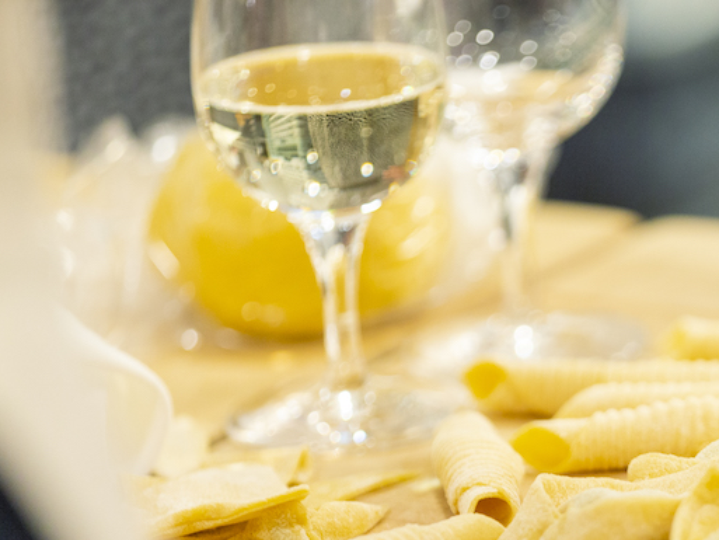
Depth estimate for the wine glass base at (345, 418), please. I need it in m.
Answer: Its depth is about 0.692 m.
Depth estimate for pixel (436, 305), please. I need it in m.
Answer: Its depth is about 0.839 m.
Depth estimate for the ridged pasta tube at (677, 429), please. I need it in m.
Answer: Its depth is about 0.627 m.
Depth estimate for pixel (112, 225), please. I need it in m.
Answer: Its depth is about 0.808 m.
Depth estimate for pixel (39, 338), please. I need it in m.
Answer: Its depth is about 0.410 m.
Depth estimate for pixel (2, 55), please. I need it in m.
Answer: Its depth is about 0.399 m.
